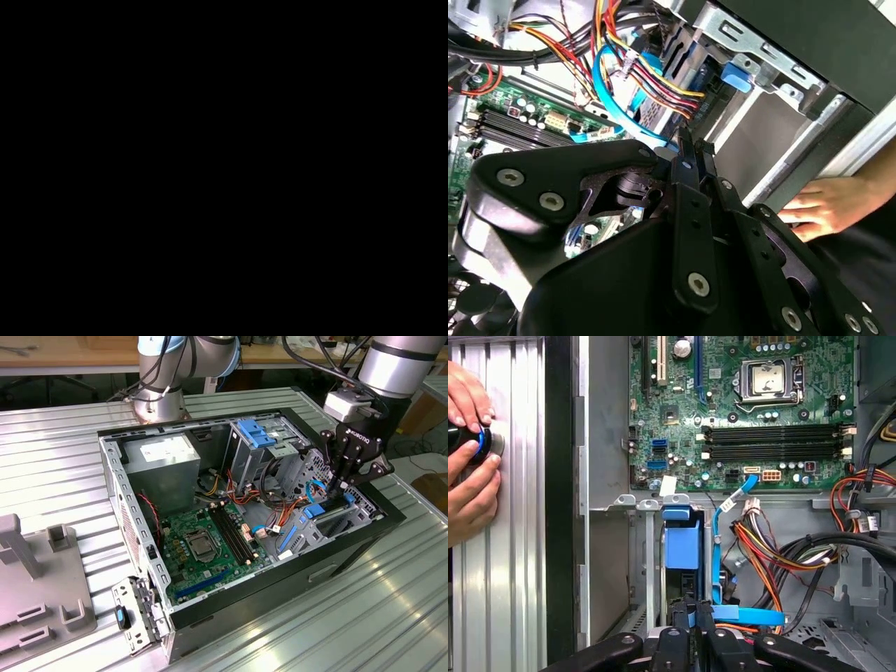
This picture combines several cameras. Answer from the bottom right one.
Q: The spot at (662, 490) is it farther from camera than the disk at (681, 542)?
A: yes
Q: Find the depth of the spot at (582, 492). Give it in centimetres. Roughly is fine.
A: About 18 centimetres.
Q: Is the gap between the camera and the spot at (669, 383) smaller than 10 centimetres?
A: no
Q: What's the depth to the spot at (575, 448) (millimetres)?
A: I'd estimate 180 millimetres.
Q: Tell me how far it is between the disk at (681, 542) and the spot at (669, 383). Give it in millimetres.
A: Estimated: 225 millimetres.
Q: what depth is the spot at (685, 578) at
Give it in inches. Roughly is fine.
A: I'd estimate 7 inches.
